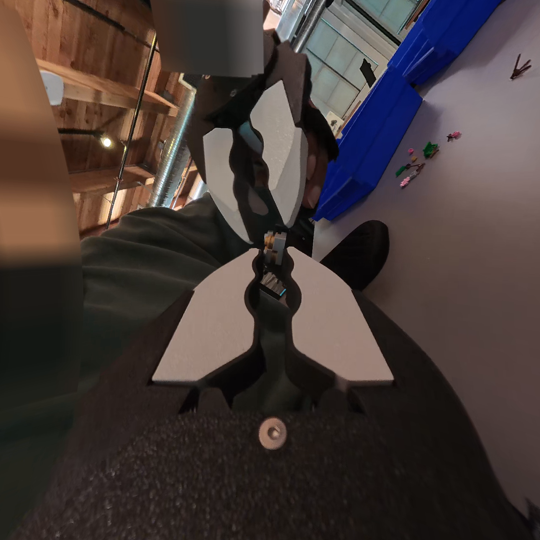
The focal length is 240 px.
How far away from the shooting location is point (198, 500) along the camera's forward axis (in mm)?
42

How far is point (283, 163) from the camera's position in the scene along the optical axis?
0.433 feet

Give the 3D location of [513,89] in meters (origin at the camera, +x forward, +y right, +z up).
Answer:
(0.233, 0.246, 0.182)

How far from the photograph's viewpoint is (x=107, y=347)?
21.8 cm

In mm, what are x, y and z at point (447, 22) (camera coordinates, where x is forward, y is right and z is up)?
(439, 338, 471)

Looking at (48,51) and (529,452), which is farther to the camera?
(48,51)

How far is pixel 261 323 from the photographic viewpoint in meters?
0.32

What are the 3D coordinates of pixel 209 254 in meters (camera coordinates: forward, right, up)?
(0.393, -0.100, 0.026)

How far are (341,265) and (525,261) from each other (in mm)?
186

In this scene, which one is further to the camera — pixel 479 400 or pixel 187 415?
pixel 479 400

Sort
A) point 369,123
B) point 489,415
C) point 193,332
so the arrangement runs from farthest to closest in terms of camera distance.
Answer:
1. point 369,123
2. point 489,415
3. point 193,332

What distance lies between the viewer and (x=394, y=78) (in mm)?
483

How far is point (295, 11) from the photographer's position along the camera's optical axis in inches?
191.70

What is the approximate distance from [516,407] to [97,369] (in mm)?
272

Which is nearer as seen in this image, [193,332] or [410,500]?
[410,500]

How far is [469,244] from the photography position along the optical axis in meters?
0.17

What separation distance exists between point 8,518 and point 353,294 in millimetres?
223

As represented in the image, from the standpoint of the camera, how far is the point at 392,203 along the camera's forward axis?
33.4 cm

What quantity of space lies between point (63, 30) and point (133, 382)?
3.70 m

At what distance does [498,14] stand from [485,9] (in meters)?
0.05

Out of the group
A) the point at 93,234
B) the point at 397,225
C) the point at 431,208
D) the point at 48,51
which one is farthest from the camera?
the point at 93,234

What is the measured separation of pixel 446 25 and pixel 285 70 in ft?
1.83

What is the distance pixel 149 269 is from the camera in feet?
1.03
